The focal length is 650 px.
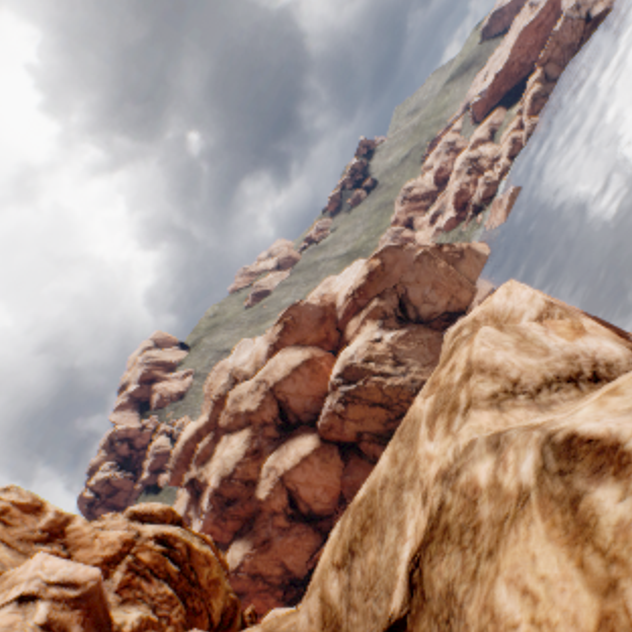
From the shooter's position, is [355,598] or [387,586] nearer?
[387,586]

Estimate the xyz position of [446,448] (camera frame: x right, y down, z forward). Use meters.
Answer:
(0.78, 0.77, 3.65)

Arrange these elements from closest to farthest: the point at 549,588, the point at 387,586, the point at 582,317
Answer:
the point at 549,588, the point at 387,586, the point at 582,317

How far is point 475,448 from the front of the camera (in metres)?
3.21

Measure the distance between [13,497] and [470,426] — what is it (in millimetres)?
50211

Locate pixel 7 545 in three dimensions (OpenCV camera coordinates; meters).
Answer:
(-18.11, 14.18, 43.98)

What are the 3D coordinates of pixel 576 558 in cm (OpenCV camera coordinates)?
(89, 83, 205)

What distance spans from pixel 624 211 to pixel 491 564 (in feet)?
263

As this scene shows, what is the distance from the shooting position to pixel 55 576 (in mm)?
12608

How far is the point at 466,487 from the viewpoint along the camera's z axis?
10.2 ft

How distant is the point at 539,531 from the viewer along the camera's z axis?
7.39 feet

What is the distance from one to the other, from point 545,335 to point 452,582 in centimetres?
193

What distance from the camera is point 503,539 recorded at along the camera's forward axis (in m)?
2.47

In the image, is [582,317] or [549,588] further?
[582,317]

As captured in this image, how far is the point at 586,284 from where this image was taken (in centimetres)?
7219

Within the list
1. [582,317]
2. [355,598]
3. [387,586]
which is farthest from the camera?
[355,598]

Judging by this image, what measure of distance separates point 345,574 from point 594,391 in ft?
9.60

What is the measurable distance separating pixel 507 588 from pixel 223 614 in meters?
54.6

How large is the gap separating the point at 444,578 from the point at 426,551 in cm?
36

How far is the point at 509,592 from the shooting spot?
227 cm

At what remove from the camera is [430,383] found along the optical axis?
4.99 meters

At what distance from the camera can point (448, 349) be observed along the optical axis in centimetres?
516
